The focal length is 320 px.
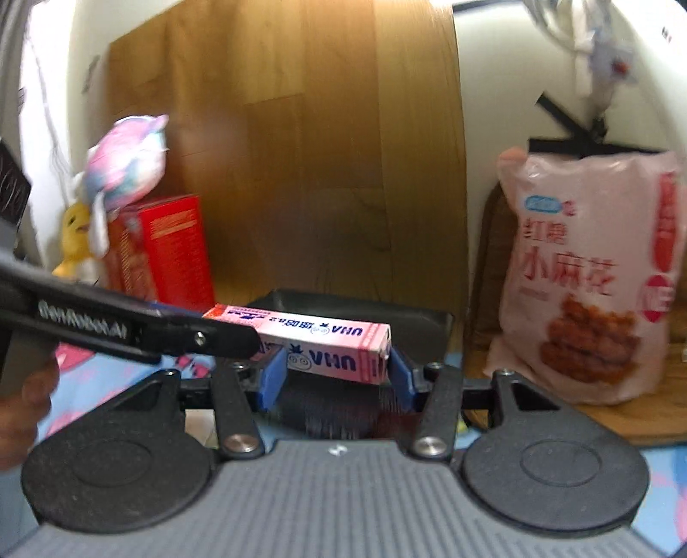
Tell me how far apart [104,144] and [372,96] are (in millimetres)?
391

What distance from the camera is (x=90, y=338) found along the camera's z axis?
0.083 meters

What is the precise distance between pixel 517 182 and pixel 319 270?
26.2 cm

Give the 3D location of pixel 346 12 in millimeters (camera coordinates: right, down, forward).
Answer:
(11, -304, 275)

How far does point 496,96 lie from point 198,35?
425 millimetres

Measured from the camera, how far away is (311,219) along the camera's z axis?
38.8 centimetres

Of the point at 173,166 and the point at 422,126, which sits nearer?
the point at 422,126

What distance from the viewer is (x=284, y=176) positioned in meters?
0.379

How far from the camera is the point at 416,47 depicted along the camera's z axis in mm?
265

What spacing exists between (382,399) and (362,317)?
12.9 cm

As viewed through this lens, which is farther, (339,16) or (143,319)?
(339,16)

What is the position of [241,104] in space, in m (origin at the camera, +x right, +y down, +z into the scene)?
(-0.127, -0.228, 0.368)

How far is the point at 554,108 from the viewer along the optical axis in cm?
24.6

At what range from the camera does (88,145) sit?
0.542m

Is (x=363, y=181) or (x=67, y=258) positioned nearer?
(x=363, y=181)

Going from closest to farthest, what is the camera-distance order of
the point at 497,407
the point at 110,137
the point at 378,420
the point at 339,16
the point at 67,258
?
the point at 497,407 → the point at 378,420 → the point at 339,16 → the point at 110,137 → the point at 67,258

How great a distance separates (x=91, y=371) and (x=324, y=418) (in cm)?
35.5

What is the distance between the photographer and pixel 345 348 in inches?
5.37

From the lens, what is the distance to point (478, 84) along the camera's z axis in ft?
0.881

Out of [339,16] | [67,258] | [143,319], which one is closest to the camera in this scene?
[143,319]

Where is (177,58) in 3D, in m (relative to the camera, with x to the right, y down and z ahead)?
(-0.255, -0.350, 0.377)

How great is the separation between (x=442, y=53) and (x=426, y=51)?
16mm

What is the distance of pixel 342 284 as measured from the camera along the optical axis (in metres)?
0.413
